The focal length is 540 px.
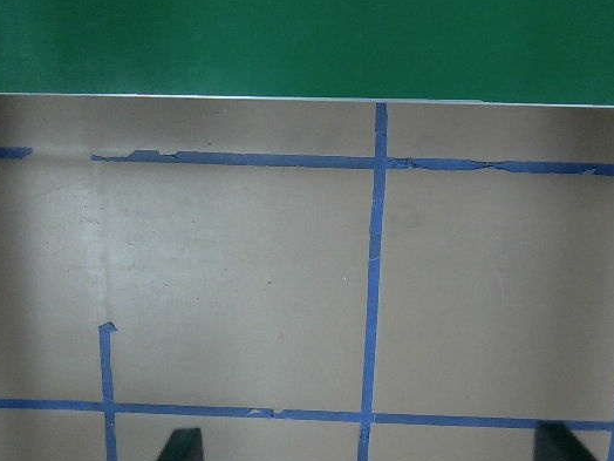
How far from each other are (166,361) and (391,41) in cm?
34.5

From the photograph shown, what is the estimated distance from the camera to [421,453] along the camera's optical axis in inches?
20.28

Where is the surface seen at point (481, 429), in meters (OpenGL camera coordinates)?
(0.166, -0.190, -0.507)

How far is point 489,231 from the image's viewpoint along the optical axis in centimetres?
47.1

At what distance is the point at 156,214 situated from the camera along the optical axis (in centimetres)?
48.5

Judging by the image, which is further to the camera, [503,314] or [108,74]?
[503,314]

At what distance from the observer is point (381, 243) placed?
1.569 ft

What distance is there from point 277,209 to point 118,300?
17.0 cm

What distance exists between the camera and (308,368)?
50.5 cm

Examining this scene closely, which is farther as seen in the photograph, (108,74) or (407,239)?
(407,239)

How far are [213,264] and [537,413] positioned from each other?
0.333 m

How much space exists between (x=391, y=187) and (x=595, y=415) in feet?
0.959

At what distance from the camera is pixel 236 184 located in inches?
18.73

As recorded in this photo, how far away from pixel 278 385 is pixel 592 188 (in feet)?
1.089

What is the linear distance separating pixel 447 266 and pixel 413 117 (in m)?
0.134

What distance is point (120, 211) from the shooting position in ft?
1.596

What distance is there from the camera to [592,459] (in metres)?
0.121

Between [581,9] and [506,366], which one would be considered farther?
[506,366]

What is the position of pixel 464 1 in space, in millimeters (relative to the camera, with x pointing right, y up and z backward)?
(108, 157, -371)

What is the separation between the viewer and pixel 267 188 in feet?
1.558

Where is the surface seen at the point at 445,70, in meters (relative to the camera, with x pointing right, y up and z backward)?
(0.097, 0.112, -0.379)
